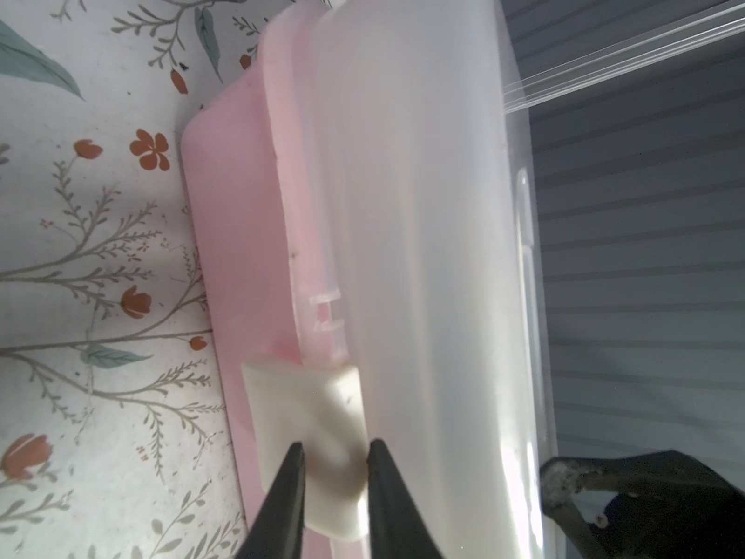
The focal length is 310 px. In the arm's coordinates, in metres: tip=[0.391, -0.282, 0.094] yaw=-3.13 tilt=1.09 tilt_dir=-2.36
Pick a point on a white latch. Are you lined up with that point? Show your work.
White latch: at (308, 411)
Going straight down, the gripper lands at: (333, 461)
Gap right in the image ≈ -0.007 m
Gap up in the image ≈ 0.013 m
Image right, in the arm's axes = (cos(yaw), sin(yaw)) = (cos(-3.13), sin(-3.13)) = (-1.000, -0.012)
Image up, in the arm's axes = (-sin(yaw), cos(yaw)) = (0.012, -1.000)
Move = gap right × image right + gap up × image up = -0.007 × (-1.000, -0.012) + 0.013 × (0.012, -1.000) = (0.007, -0.013) m
New position = tip + move = (0.391, -0.282) + (0.007, -0.013) = (0.398, -0.295) m
Length of the move = √(0.007² + (-0.013)²) = 0.015 m
Lined up (within 0.02 m)? 0.015 < 0.02, so yes
